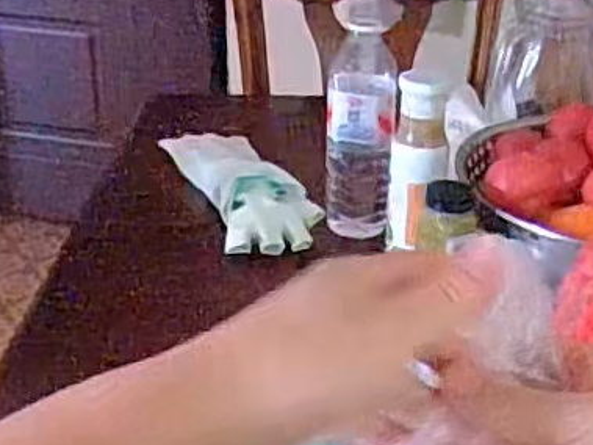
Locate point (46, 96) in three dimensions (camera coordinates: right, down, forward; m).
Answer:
(-0.608, -0.307, 2.196)

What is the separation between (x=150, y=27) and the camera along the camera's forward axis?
220.1cm

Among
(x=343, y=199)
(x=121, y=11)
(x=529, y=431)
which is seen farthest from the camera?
(x=121, y=11)

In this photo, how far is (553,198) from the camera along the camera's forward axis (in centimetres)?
78.1

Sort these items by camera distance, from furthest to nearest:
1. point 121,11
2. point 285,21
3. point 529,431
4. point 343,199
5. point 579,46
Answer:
point 121,11
point 285,21
point 579,46
point 343,199
point 529,431

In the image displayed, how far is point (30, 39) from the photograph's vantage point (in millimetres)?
2175

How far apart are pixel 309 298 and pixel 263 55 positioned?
1192 mm

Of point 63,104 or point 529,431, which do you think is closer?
point 529,431

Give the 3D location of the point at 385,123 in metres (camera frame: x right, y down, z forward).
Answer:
(0.084, -0.093, 0.826)

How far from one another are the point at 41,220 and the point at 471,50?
1.31 m

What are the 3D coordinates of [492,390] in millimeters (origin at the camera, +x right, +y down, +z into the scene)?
(75, 65, 337)

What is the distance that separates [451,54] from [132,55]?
107.9cm

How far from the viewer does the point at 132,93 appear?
227.5 centimetres

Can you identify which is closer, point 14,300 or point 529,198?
point 529,198

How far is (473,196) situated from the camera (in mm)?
753

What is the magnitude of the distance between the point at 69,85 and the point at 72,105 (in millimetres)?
57

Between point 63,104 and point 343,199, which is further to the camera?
point 63,104

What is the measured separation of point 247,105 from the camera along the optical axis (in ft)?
4.76

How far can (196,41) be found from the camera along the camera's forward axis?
7.366 feet

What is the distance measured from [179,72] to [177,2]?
0.563 ft

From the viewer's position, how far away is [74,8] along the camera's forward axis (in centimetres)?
217.0

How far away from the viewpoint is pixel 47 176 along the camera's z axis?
7.340 ft

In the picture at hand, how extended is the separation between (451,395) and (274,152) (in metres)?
1.16
